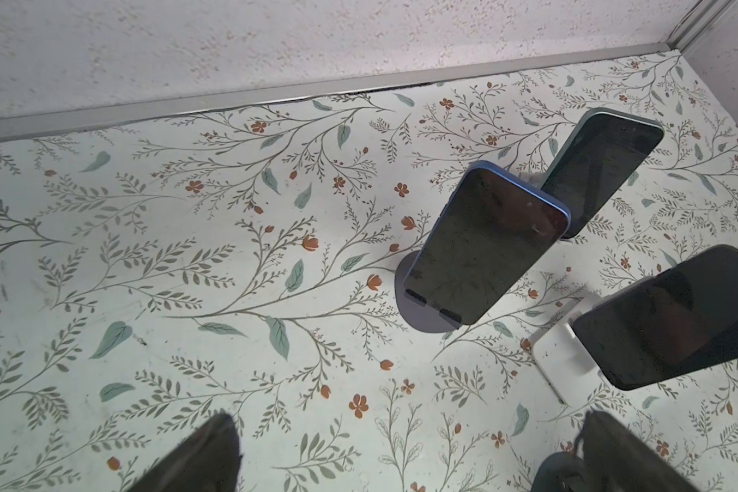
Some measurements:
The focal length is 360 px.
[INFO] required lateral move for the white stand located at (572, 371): right
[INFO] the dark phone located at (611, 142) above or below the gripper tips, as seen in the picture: above
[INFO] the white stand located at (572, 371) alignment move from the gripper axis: right: 159 millimeters, down: 197 millimeters
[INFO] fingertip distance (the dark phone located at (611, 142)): 295 millimeters
